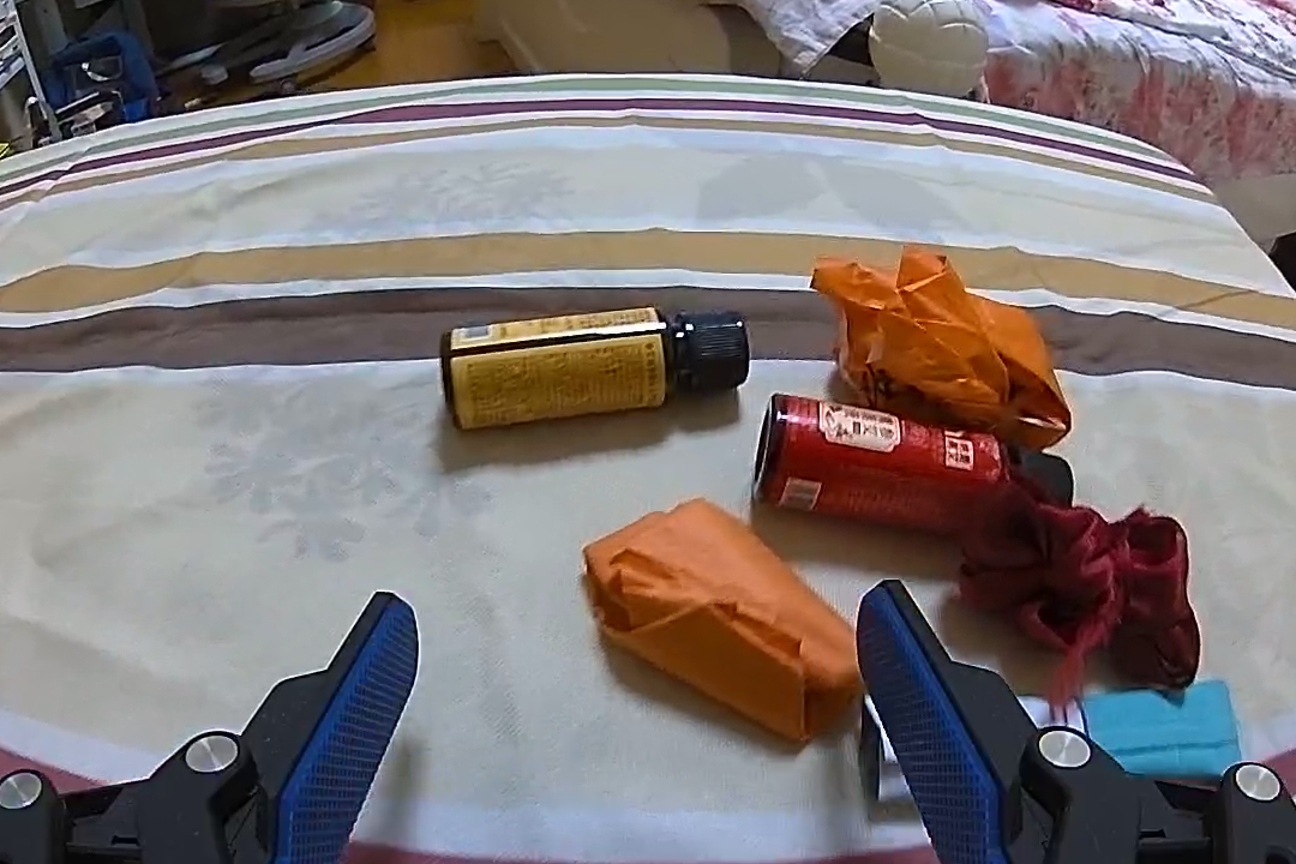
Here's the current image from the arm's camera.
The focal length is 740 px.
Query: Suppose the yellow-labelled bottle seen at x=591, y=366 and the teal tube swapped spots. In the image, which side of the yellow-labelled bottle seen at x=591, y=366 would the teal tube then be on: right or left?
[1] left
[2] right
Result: 1
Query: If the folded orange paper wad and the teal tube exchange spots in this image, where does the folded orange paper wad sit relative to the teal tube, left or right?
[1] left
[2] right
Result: 2
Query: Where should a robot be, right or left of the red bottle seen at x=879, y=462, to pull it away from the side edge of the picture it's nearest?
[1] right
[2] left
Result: 2
